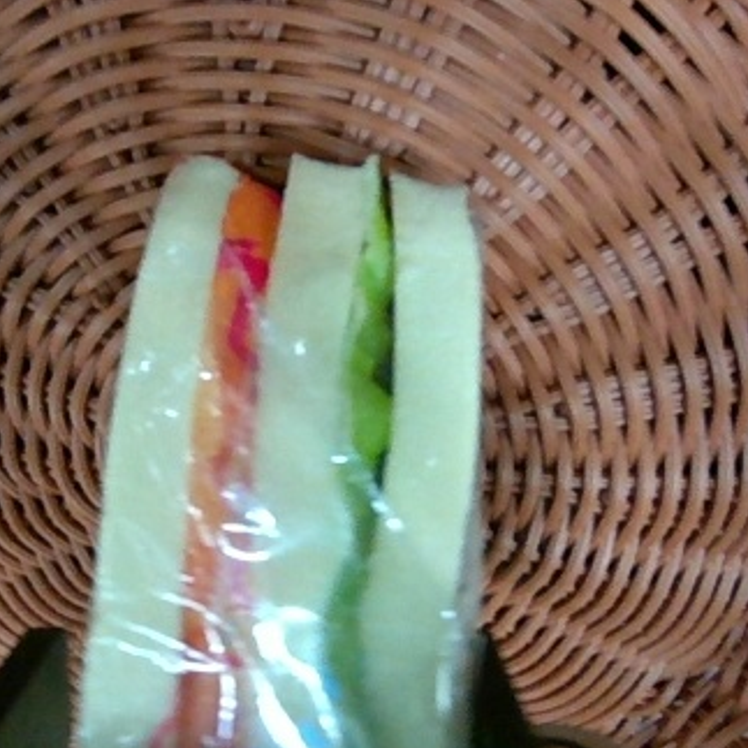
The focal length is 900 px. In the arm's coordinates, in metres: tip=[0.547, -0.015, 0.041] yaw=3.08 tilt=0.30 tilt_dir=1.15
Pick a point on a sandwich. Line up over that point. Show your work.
Sandwich: pixel (279, 570)
Where the gripper would land: (285, 568)
Gap right in the picture ≈ 0.007 m
Gap up in the picture ≈ 0.042 m
Picture right, in the arm's axes = (cos(yaw), sin(yaw)) = (cos(3.08), sin(3.08)) = (-0.998, 0.062)
Picture up, in the arm's axes = (-sin(yaw), cos(yaw)) = (-0.062, -0.998)
Move = gap right × picture right + gap up × picture up = 0.007 × (-0.998, 0.062) + 0.042 × (-0.062, -0.998) = (-0.010, -0.041) m
Goal = tip + move = (0.547, -0.015) + (-0.010, -0.041) = (0.537, -0.056) m
Length of the move = √((-0.010)² + (-0.041)²) = 0.042 m
Lined up to begin with (within 0.02 m)? 0.042 ≥ 0.02, so no
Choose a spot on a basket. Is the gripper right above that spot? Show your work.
Basket: pixel (695, 269)
Where the gripper would land: (285, 568)
Gap right in the picture ≈ 0.071 m
Gap up in the picture ≈ 0.068 m
Picture right, in the arm's axes = (cos(yaw), sin(yaw)) = (cos(3.08), sin(3.08)) = (-0.998, 0.062)
Picture up, in the arm's axes = (-sin(yaw), cos(yaw)) = (-0.062, -0.998)
Move = gap right × picture right + gap up × picture up = 0.071 × (-0.998, 0.062) + 0.068 × (-0.062, -0.998) = (-0.075, -0.063) m
Goal = tip + move = (0.547, -0.015) + (-0.075, -0.063) = (0.472, -0.078) m
Length of the move = √((-0.075)² + (-0.063)²) = 0.098 m
Lined up (within 0.02 m)? 0.098 ≥ 0.02, so no
